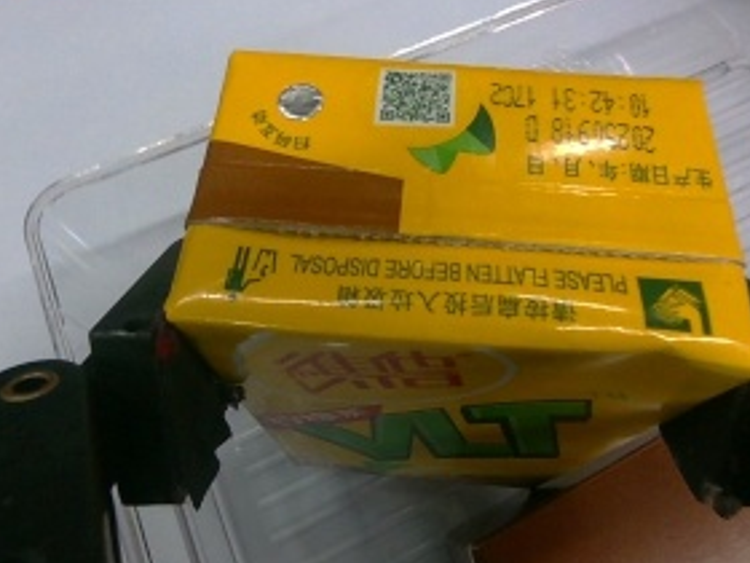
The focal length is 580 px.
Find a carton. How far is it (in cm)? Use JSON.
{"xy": [464, 247], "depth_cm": 6.7}
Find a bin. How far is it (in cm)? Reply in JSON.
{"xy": [748, 100], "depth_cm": 23.1}
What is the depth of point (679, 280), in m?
0.07
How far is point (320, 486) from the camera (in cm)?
17.5
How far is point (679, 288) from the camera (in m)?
0.07
